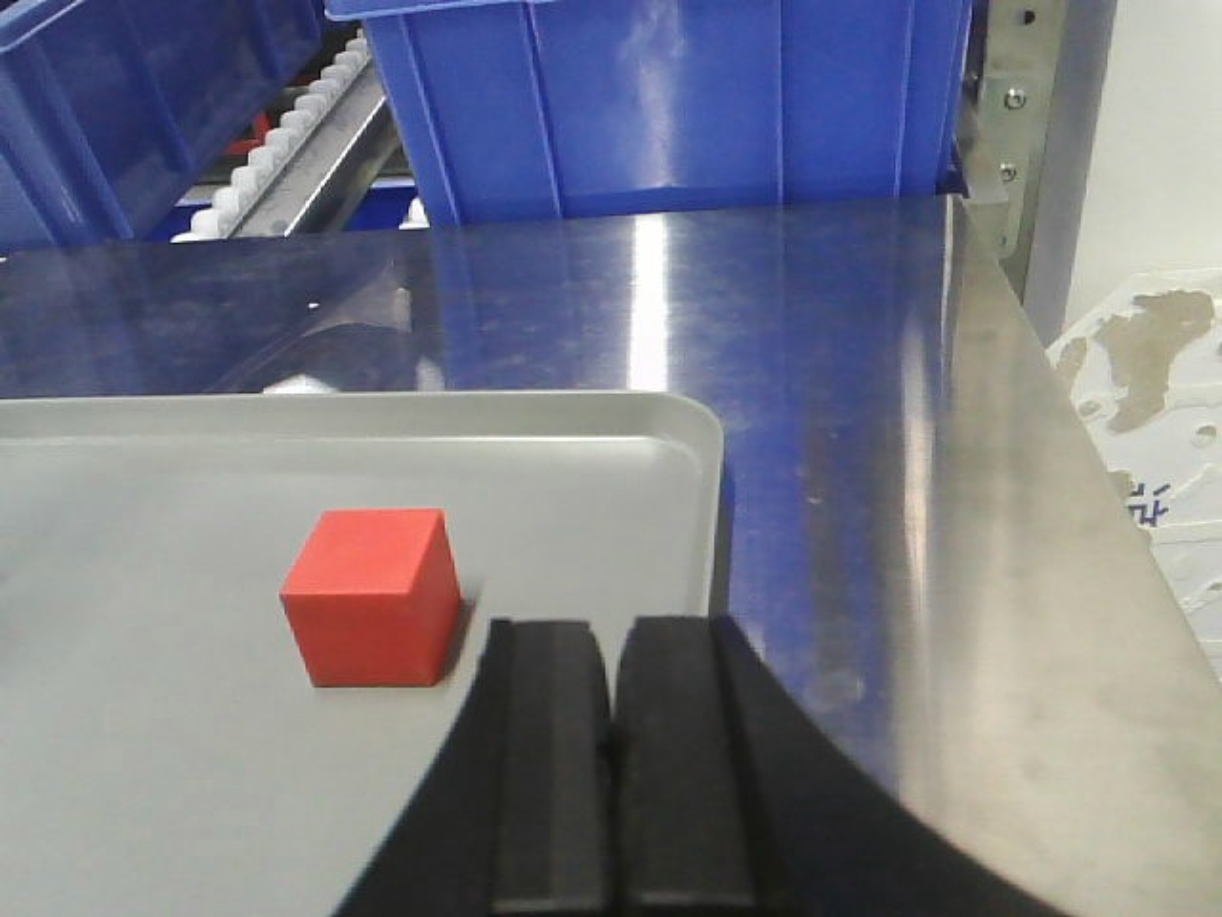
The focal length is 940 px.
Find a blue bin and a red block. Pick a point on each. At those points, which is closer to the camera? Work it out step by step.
Blue bin: pixel (566, 106), depth ≈ 55.0 cm
Red block: pixel (371, 600), depth ≈ 24.6 cm
Depths: 24.6 < 55.0
Closer to the camera: red block
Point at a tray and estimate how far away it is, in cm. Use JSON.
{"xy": [180, 774], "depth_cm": 24.6}
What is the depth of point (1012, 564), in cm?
28.6
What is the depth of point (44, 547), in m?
0.344
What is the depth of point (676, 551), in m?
0.299
